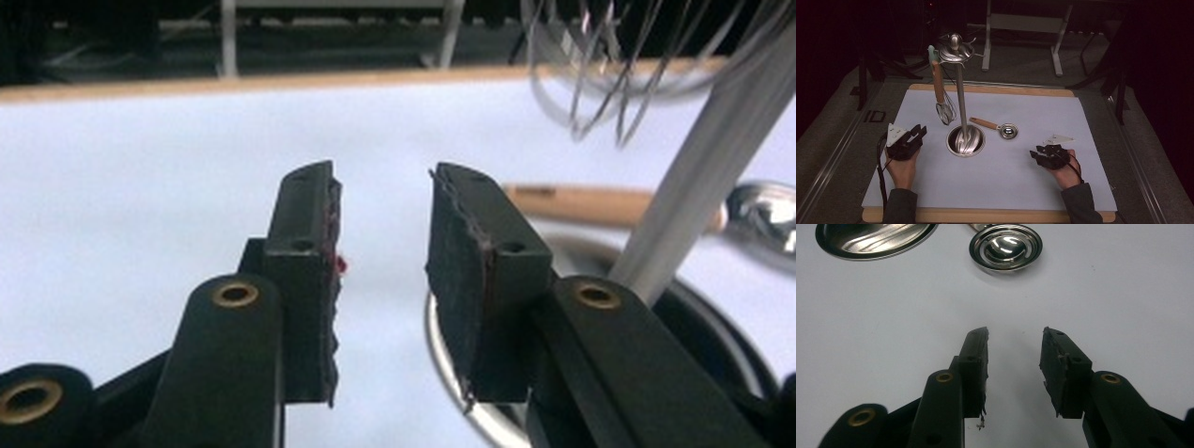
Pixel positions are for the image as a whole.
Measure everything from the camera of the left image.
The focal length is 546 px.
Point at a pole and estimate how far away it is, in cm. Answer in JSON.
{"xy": [729, 128], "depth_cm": 16.1}
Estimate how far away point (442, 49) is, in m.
1.91
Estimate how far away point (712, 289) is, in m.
0.27
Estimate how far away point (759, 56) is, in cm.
15.0
